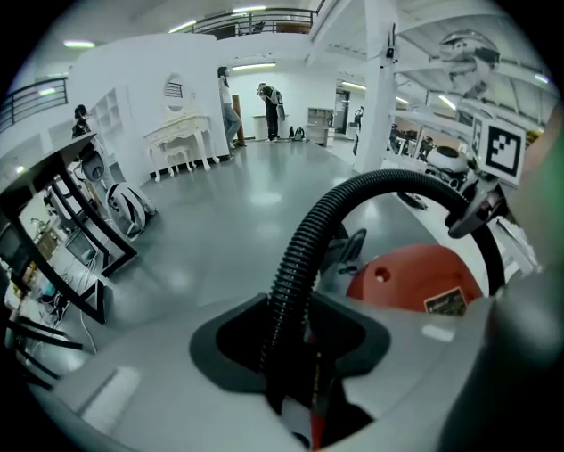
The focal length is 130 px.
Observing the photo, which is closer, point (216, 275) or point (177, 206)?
point (216, 275)

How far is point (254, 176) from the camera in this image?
142.4cm

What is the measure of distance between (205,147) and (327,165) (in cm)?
190.4

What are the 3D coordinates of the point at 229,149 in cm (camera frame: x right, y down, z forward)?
(-92.6, -133.9, 208.8)

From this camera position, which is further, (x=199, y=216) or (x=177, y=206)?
(x=177, y=206)

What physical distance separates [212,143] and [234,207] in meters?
1.613

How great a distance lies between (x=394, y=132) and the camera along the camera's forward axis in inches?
122.12

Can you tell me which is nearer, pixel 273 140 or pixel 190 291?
pixel 190 291

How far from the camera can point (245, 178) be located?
1387mm

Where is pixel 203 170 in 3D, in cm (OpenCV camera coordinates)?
(-118.2, -82.9, 178.4)

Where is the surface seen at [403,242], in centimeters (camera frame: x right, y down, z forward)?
(71.8, 9.6, 62.8)

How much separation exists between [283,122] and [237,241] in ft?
14.054

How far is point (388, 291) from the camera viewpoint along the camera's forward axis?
7.7cm

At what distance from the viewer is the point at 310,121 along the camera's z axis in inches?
150.53

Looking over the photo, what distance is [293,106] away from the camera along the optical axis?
136.32 inches

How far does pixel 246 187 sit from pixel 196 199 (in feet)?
1.574

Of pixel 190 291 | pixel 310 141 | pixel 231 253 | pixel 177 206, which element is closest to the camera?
pixel 190 291

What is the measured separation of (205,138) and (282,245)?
7.057 ft

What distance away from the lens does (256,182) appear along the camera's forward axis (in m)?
1.292

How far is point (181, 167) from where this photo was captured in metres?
2.000

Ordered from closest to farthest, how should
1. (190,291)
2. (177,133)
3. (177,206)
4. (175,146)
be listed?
(190,291) → (177,206) → (177,133) → (175,146)

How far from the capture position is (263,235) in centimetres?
74.1

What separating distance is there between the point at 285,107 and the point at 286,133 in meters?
0.917
